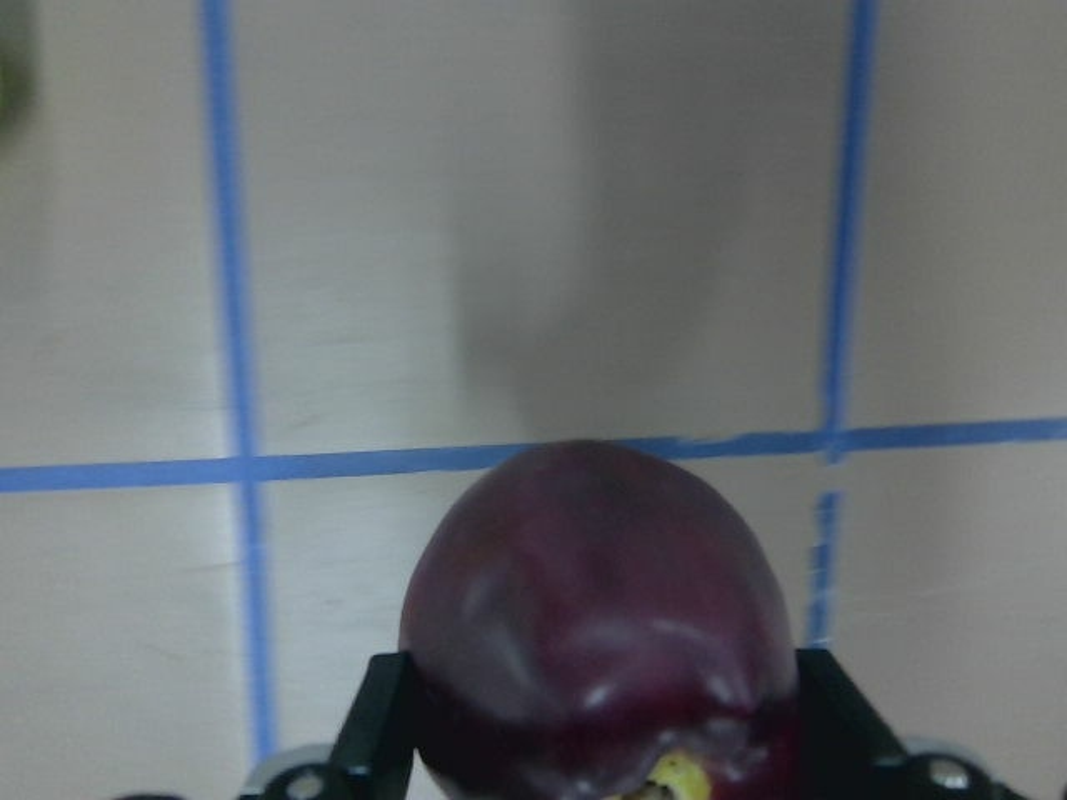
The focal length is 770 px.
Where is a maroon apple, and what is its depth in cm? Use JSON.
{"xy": [594, 625], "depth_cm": 11.5}
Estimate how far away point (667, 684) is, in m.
0.112
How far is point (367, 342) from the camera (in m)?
0.298
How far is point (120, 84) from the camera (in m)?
0.272
